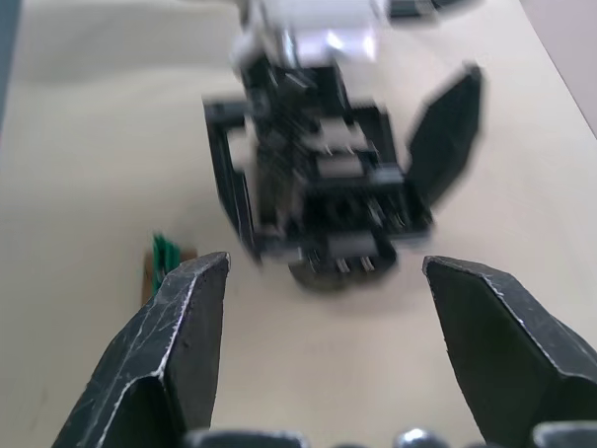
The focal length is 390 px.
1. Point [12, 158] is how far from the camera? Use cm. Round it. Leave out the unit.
23
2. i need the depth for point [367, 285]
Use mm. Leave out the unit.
205
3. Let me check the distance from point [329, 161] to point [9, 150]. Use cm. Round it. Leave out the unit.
20
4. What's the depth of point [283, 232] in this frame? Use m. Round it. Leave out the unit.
0.15
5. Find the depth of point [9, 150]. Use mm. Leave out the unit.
229
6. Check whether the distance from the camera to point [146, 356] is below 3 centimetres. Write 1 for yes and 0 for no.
0
